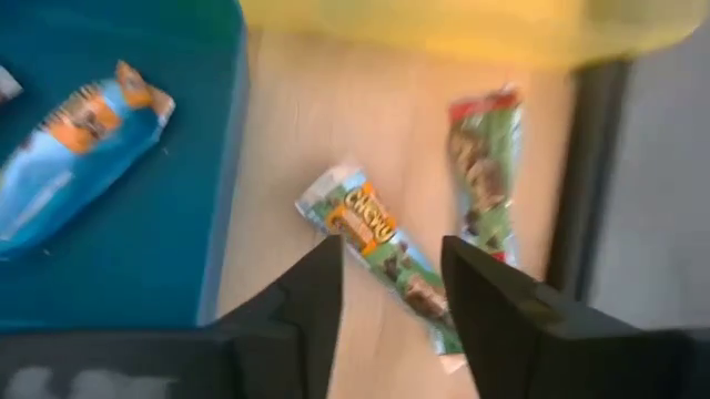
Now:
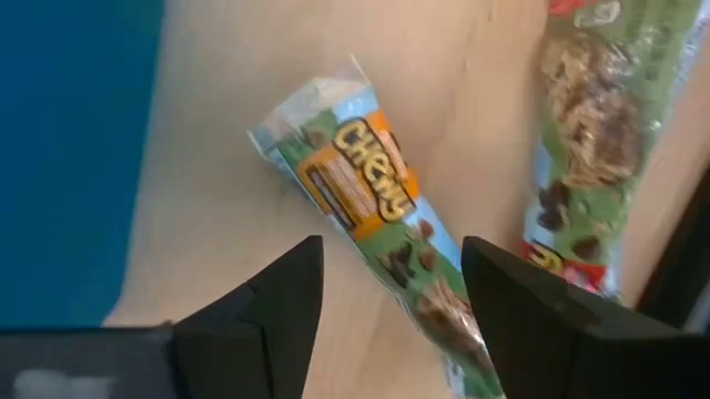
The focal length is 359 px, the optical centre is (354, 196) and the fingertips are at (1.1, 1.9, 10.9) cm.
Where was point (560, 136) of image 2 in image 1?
[467, 184]
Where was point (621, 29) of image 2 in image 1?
[484, 128]
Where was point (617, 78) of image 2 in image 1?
[488, 152]
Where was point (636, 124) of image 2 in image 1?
[500, 174]
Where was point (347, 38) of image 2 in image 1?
[344, 144]
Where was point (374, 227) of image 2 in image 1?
[372, 248]
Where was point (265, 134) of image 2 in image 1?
[305, 202]
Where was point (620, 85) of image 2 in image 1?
[490, 155]
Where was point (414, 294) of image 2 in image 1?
[402, 284]
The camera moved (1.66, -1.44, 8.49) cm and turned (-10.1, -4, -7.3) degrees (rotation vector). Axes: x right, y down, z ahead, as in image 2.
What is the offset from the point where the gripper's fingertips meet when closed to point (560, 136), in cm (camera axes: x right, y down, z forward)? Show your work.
In image 1: (467, 184)
Lens distortion: small
With the camera's turn undone = (467, 184) rotated by (10.1, 4, 7.3) degrees = (502, 136)
Shift in x = 502 − 560 = -58 px
Pixels from centre = 502 − 354 = 148 px
Depth = (focal length × move right − pixels from centre × move ahead) ÷ shift = (359 × 1.66 − 148 × 8.49) ÷ (-58) = (595.94 − 1256.52) ÷ (-58) = -660.58 ÷ (-58) = 11.4 cm
Right of the camera = (x − centre x) × depth ÷ focal length = (560 − 354) × 11.4 ÷ 359 = 6.5 cm
Down from the camera = (y − centre y) × depth ÷ focal length = (136 − 196) × 11.4 ÷ 359 = -1.9 cm
From the fingertips = (right, down, depth) − fingertips = (6.5, -1.9, 11.4) − (1.1, 1.9, 10.9) = (5.4, -3.8, 0.5) cm
Would the fingertips close on that exact spot? no
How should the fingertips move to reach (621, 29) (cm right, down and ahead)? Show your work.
In image 1: (484, 128)
Lens distortion: small
With the camera's turn undone = (484, 128) rotated by (10.1, 4, 7.3) degrees = (533, 77)
Shift in x = 533 − 621 = -88 px
Pixels from centre = 533 − 354 = 179 px
Depth = (focal length × move right − pixels from centre × move ahead) ÷ shift = (359 × 1.66 − 179 × 8.49) ÷ (-88) = (595.94 − 1519.71) ÷ (-88) = -923.77 ÷ (-88) = 10.5 cm
Right of the camera ≈ 8.0 cm
Down from the camera ≈ -5.0 cm
From the fingertips = (right, down, depth) − fingertips = (8.0, -5.0, 10.5) − (1.1, 1.9, 10.9) = (6.9, -6.9, -0.4) cm
Would the fingertips close on that exact spot? no
